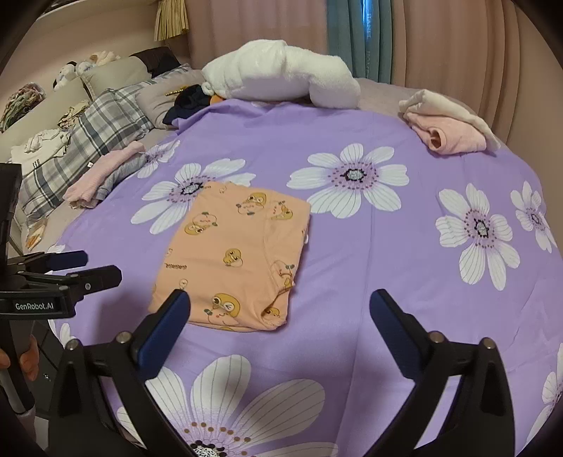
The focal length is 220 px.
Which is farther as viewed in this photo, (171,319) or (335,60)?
(335,60)

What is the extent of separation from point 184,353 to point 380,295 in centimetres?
21.3

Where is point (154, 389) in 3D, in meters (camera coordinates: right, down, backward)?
(-0.141, 0.177, -0.158)

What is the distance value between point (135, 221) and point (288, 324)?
352 mm

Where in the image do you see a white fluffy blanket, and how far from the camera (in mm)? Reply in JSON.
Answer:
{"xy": [282, 74], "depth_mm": 454}

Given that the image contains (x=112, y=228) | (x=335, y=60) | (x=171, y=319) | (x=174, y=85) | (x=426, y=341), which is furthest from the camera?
(x=174, y=85)

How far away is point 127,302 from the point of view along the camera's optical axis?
0.779ft

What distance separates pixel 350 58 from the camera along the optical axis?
90.1 cm

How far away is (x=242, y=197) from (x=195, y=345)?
225 mm

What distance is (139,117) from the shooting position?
0.742 meters

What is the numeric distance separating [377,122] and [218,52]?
1.330 m

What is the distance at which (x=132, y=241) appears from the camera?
0.323m

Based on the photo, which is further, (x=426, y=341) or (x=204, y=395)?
(x=204, y=395)

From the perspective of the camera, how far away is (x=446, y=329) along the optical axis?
18.4 cm

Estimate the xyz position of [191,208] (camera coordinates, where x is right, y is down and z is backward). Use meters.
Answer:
(-0.146, -0.034, -0.327)

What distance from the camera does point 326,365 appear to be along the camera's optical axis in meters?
0.183

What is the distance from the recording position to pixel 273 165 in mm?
455

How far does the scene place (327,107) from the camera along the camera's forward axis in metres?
0.512
